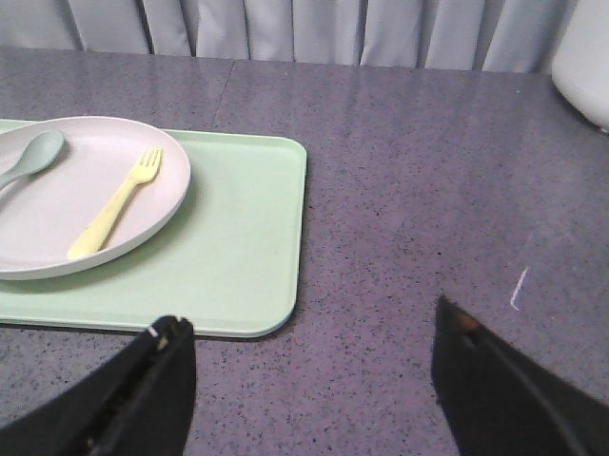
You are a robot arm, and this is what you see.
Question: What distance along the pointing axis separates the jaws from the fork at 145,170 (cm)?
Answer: 35.8 cm

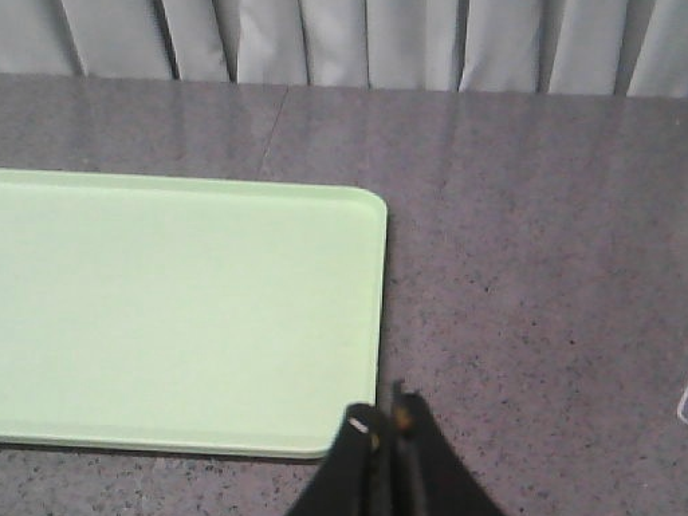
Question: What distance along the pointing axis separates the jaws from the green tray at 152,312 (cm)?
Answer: 29.0 cm

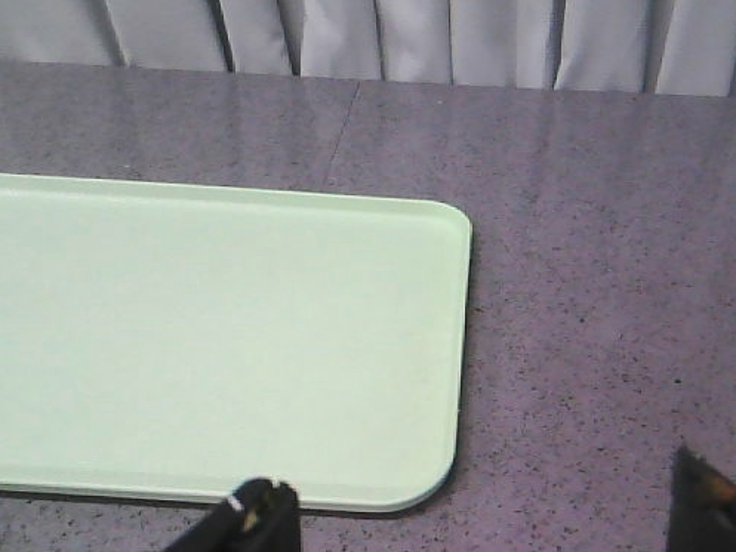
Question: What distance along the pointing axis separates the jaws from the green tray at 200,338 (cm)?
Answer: 28.9 cm

